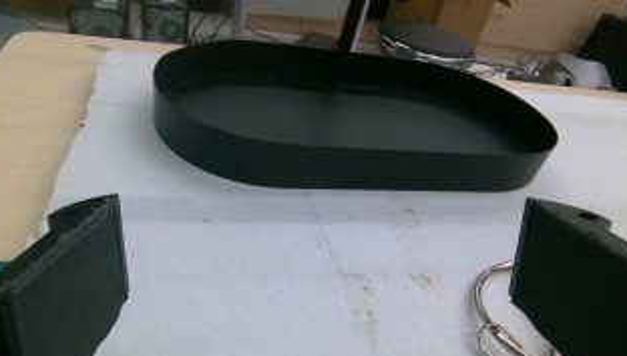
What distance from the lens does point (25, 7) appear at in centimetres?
212.1

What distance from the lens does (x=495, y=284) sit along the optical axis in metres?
0.229

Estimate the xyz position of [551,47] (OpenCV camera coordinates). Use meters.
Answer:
(1.599, -0.879, 3.114)

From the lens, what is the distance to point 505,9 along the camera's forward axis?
113.50 inches

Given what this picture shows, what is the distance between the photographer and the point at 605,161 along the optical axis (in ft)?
1.280

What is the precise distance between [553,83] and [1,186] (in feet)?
7.959

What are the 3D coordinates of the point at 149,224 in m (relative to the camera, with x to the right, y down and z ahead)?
(-0.080, 0.023, 0.207)

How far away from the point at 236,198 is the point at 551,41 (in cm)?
340.7

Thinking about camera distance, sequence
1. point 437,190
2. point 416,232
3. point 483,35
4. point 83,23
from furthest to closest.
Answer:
point 483,35 → point 83,23 → point 437,190 → point 416,232

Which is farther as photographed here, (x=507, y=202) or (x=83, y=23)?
(x=83, y=23)

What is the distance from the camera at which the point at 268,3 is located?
1.914 m

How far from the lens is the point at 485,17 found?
2.277 m

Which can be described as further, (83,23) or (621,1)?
(621,1)

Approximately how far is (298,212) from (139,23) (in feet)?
5.668

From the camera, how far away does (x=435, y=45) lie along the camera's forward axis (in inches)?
53.40

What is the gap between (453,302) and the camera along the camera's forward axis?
0.211 m

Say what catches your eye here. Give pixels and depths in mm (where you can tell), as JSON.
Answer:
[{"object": "key rings", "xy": [501, 330]}, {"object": "tray", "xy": [352, 123], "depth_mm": 343}]

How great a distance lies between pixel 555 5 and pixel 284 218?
3304 millimetres
